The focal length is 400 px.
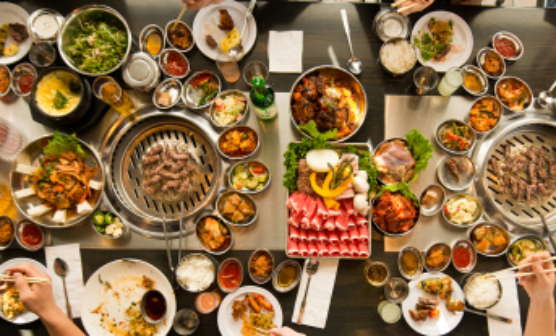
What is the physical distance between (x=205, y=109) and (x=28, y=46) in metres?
1.11

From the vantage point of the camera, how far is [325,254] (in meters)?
2.23

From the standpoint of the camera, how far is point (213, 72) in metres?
2.57

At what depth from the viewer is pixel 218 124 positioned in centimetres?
247

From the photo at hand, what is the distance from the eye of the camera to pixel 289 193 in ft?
7.89

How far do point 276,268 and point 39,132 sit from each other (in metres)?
1.64

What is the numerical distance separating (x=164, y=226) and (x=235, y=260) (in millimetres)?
444

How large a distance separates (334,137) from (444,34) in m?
1.02

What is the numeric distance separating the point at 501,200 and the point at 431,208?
49 cm

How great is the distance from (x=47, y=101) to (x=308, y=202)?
5.30 ft

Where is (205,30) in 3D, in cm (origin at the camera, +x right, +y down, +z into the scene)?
(-42, -83, 258)

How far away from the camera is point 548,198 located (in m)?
2.33

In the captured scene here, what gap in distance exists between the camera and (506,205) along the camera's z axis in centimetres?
236

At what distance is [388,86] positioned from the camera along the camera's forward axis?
8.13 ft

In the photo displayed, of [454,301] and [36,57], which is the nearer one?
[454,301]

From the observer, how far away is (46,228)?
2556mm

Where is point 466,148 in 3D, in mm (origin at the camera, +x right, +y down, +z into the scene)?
(1142, -117, 2312)

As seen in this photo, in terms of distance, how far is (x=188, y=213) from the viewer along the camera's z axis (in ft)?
8.01

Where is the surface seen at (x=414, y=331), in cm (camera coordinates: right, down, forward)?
(80, 96, 224)
